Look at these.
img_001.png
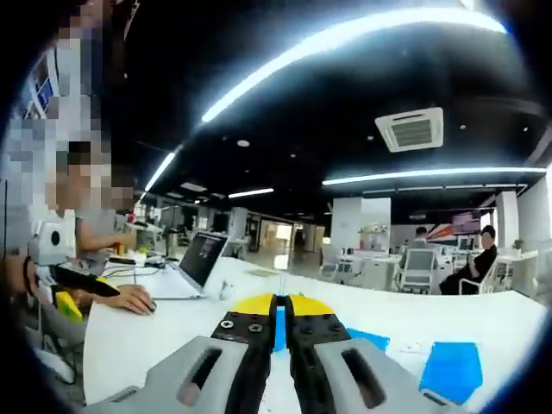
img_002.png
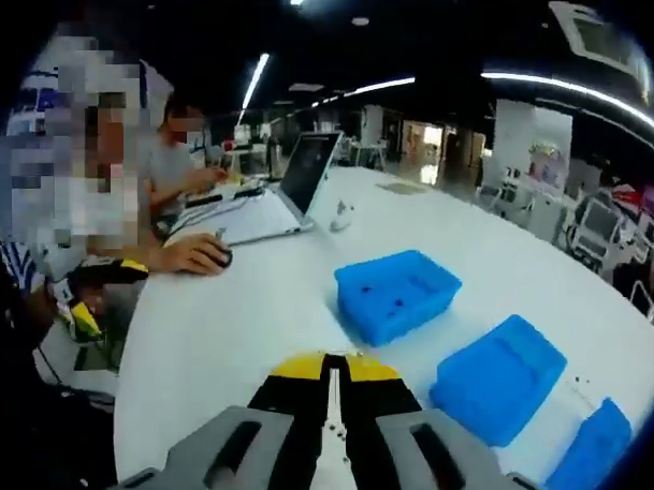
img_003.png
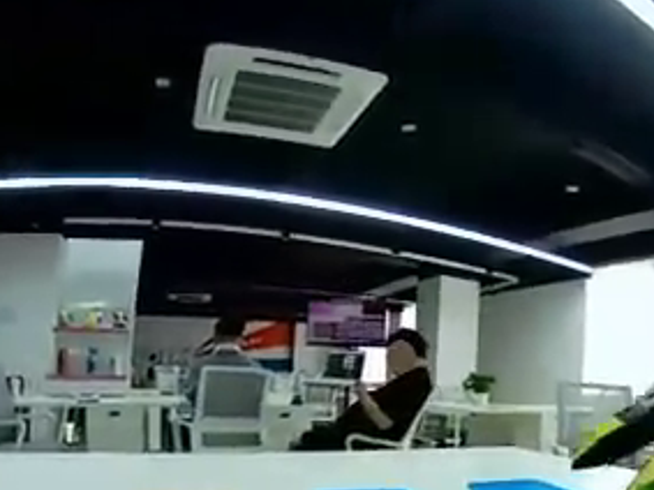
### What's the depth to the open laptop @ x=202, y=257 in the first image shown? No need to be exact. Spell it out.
two feet

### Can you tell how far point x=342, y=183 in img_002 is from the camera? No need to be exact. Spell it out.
four feet

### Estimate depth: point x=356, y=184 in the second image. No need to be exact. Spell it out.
four feet

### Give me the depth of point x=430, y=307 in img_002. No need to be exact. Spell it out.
one foot

